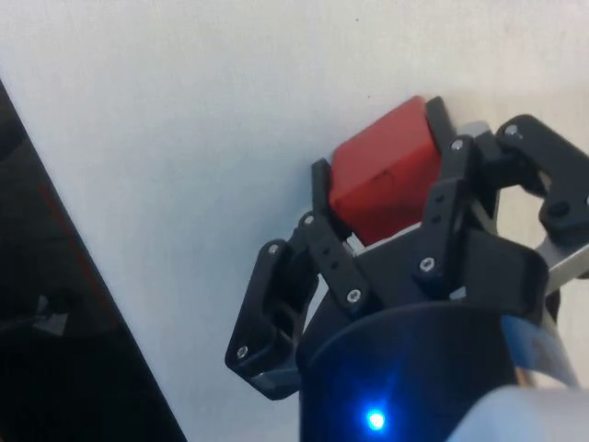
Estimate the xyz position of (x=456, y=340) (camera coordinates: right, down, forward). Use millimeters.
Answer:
(33, 22, 115)

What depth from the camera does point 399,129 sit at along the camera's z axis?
0.234 metres

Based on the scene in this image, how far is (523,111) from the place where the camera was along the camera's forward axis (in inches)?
10.07

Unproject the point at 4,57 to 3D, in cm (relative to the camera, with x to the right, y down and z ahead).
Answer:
(-13.5, -8.0, 26.0)

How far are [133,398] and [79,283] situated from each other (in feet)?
1.037

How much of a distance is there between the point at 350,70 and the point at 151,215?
132mm

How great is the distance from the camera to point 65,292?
4.696 feet

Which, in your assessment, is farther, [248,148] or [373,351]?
[248,148]

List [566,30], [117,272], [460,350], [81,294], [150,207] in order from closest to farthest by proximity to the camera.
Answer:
[460,350]
[566,30]
[150,207]
[117,272]
[81,294]

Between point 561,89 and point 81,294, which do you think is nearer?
point 561,89

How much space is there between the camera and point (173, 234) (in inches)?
12.27

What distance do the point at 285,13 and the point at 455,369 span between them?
0.179 metres

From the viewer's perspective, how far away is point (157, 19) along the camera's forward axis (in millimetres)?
244

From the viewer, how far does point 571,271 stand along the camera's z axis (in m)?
0.146

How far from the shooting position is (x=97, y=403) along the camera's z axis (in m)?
1.402

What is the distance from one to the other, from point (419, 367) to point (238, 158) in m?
0.187

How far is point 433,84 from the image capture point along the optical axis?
25.1 centimetres

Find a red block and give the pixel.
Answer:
[379,178]
